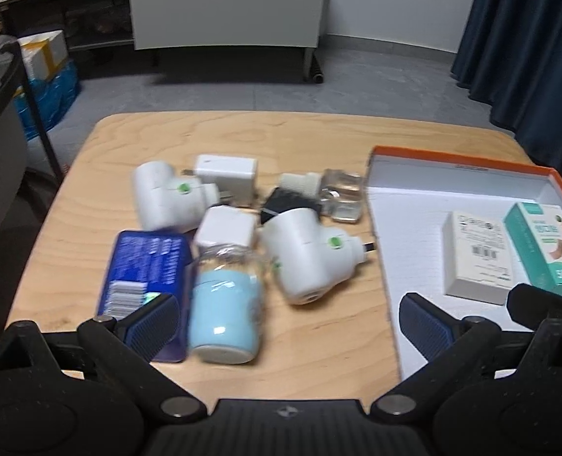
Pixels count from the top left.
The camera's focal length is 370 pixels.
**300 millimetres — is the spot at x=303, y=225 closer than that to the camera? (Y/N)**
Y

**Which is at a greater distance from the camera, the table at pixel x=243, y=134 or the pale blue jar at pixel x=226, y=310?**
Of the two, the table at pixel x=243, y=134 and the pale blue jar at pixel x=226, y=310, the farther is the table.

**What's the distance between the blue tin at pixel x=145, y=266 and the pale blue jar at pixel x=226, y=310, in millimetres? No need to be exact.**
From the blue tin at pixel x=145, y=266 to the pale blue jar at pixel x=226, y=310 it is 61 millimetres.

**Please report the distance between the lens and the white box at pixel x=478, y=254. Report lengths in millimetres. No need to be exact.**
Measured from the camera, the white box at pixel x=478, y=254 is 238 millimetres away.

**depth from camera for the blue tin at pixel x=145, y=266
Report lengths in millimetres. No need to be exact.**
Relative to the camera, the blue tin at pixel x=145, y=266 sits at a depth of 212 millimetres.

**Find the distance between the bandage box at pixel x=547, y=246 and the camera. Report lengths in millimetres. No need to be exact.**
The camera sees the bandage box at pixel x=547, y=246 at a depth of 241 millimetres.

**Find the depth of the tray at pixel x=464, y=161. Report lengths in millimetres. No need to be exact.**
The distance from the camera to the tray at pixel x=464, y=161 comes out to 283 millimetres.

